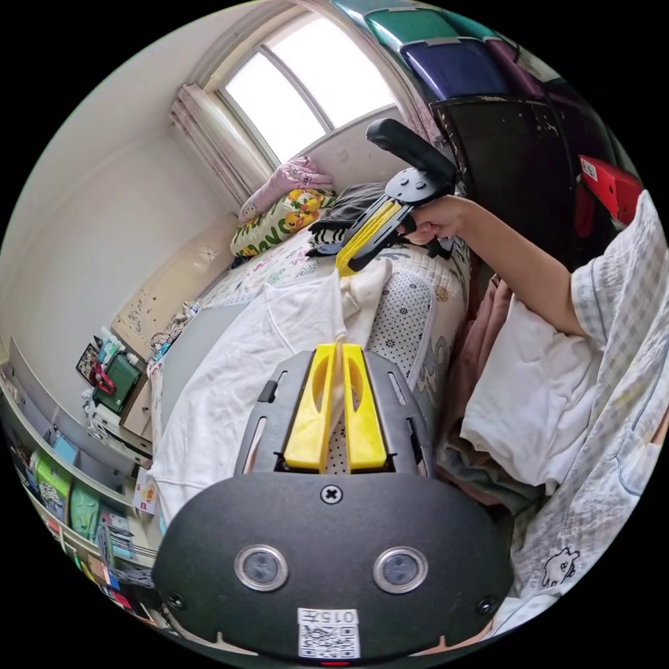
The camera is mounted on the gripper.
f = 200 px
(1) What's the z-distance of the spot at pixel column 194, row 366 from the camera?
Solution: approx. 2.1 feet
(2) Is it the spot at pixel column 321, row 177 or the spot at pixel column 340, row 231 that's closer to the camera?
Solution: the spot at pixel column 340, row 231
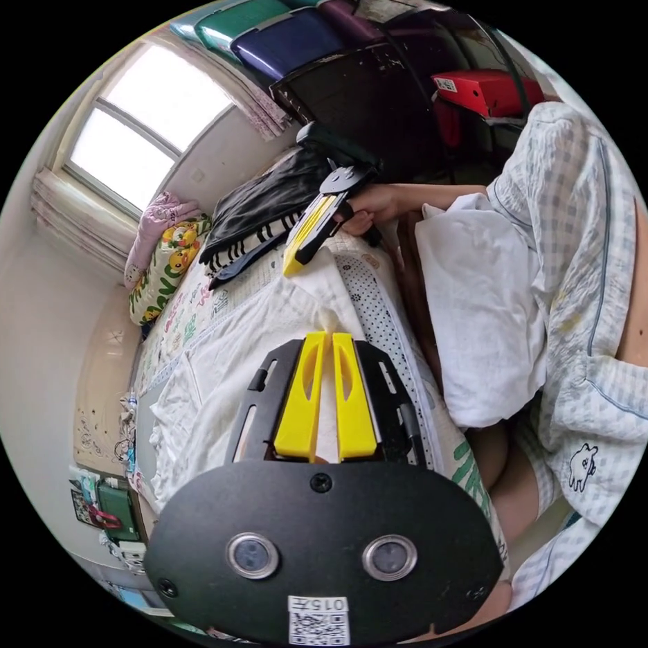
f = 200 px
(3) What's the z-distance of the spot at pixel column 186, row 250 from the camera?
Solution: approx. 4.0 feet
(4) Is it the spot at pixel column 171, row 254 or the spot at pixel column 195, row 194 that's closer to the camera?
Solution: the spot at pixel column 171, row 254
